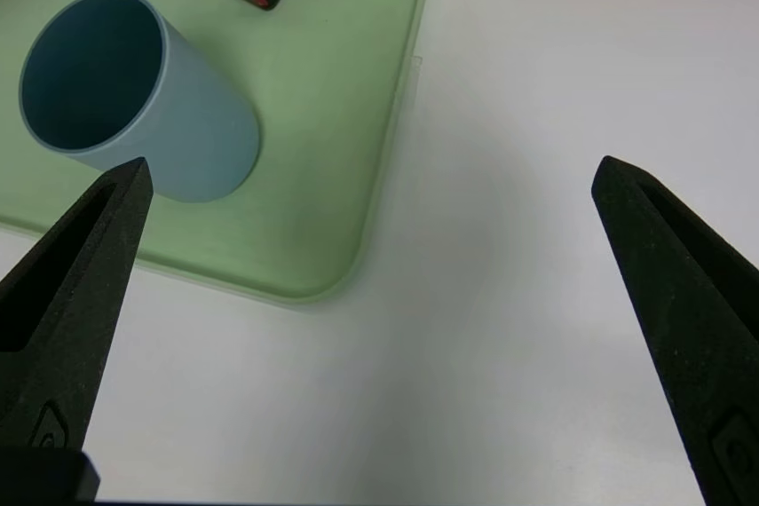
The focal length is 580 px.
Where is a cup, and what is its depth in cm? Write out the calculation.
Pixel: (128, 98)
Endpoints: (47, 25), (219, 197)
Size in pixels = √((219 − 47)² + (197 − 25)²) = 243 px
Physical size ≈ 11.3 cm
Distance = focal length × physical size / size in pixels = 580 × 11.3 / 243 = 27.0 cm
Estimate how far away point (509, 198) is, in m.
0.273
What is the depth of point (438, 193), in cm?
28.3
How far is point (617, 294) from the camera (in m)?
0.249
